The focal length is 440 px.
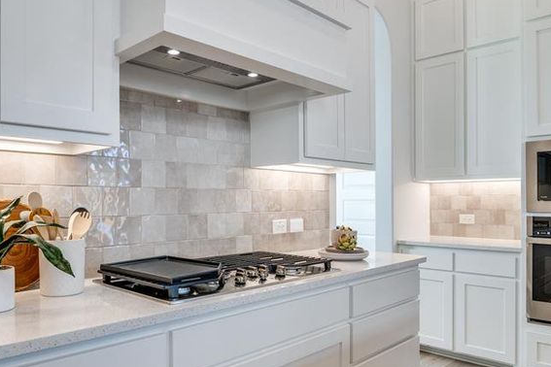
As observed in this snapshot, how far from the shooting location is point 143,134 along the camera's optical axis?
6.50ft

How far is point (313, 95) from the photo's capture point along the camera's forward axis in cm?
223

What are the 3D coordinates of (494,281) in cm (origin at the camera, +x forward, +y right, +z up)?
(326, 156, -71)

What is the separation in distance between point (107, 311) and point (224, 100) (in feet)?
4.39

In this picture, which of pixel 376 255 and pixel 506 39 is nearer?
pixel 376 255

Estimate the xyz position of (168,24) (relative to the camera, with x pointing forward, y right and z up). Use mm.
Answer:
(1426, -345, 507)

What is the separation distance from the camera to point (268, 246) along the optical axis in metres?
2.57

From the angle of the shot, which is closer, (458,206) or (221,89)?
(221,89)

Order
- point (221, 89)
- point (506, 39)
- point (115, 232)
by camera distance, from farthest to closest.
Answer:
point (506, 39)
point (221, 89)
point (115, 232)

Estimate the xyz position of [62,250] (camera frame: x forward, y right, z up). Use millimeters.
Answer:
(1439, -718, -225)

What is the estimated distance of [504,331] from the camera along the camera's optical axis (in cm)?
321

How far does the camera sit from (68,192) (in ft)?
5.64

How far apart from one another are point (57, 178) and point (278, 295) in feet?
3.19

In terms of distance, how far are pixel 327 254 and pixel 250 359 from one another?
0.94m

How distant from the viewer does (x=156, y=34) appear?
4.73 ft

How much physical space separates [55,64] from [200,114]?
90 centimetres

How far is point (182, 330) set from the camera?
1.33 m

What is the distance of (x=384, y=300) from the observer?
2.26 m

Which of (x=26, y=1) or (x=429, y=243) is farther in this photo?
(x=429, y=243)

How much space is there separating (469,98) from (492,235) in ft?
3.77

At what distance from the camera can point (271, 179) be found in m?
2.61

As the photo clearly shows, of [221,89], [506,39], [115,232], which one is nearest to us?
[115,232]

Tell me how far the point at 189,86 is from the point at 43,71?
2.74 feet
